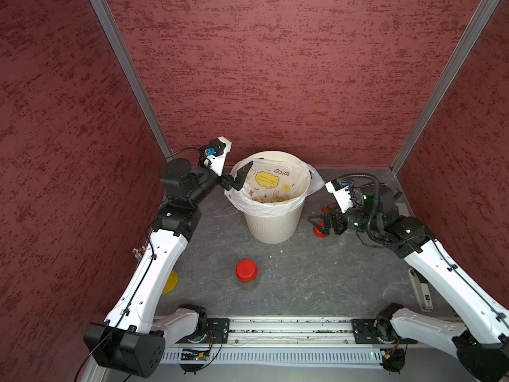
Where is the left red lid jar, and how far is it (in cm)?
(247, 270), 75.8 cm
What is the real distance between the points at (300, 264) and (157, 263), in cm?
58.9
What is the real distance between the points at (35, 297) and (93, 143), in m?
0.43
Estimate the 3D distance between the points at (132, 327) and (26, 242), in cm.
37.3
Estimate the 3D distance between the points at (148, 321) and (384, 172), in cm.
119.2
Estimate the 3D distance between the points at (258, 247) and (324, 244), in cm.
27.5
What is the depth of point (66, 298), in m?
0.62
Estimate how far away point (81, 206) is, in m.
0.67
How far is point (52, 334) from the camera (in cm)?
58.6
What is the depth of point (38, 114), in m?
0.55
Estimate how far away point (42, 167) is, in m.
0.56
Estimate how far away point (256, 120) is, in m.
1.04
